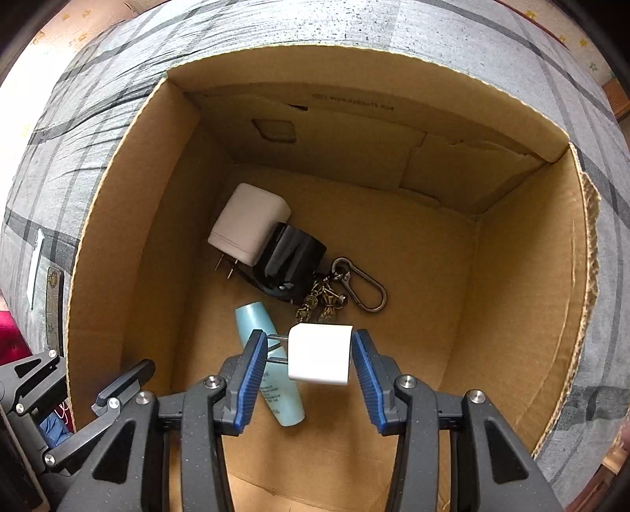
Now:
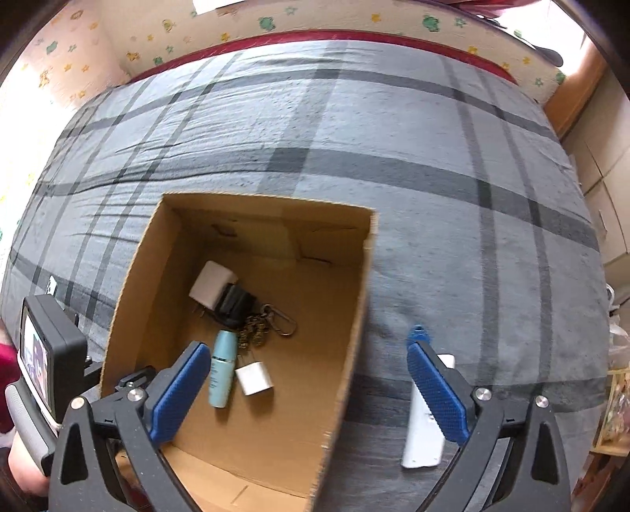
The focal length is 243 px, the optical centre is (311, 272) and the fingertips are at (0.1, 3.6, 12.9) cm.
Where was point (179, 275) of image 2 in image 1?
[189, 208]
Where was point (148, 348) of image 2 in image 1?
[139, 330]
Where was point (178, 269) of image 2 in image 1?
[187, 199]
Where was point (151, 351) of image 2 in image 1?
[145, 335]
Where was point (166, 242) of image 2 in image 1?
[167, 150]
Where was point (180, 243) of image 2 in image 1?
[192, 155]
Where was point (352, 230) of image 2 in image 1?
[522, 156]
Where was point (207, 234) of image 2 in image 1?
[241, 139]
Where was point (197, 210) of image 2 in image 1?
[229, 87]
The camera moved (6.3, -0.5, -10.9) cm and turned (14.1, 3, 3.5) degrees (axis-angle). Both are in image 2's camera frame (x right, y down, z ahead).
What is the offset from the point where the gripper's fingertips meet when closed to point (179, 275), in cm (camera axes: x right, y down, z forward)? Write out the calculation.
Match in image 1: (189, 208)
Lens distortion: too large to triangulate
Estimated depth ≈ 26.1 cm
Right of the camera ≈ -15.8 cm
Down from the camera ≈ 0.3 cm
From the fingertips = (right, down, depth) - fingertips = (-15.8, 0.3, 26.1) - (0.1, 3.6, 12.9) = (-15.9, -3.3, 13.2) cm
Between the fingers? no
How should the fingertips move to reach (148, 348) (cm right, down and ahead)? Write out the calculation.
Match in image 1: (139, 330)
Lens distortion: noticeable, but triangulation still works here
With the camera's turn undone = (139, 330) rotated by (-14.1, -3, -3.5) degrees = (106, 416)
Disparity in y = 416 - 348 = 68 px
Pixels from centre = 416 - 272 = 144 px
Depth = (focal length × move down - pixels from centre × move ahead) / disparity = (243 × (-0.5) - 144 × (-10.9)) / 68 = (-121.5 - (-1569.6)) / 68 = 1448.1 / 68 = 21.3 cm
Right of the camera ≈ -17.9 cm
Down from the camera ≈ 8.3 cm
From the fingertips = (right, down, depth) - fingertips = (-17.9, 8.3, 21.3) - (0.1, 3.6, 12.9) = (-18.0, 4.7, 8.4) cm
Between the fingers? no
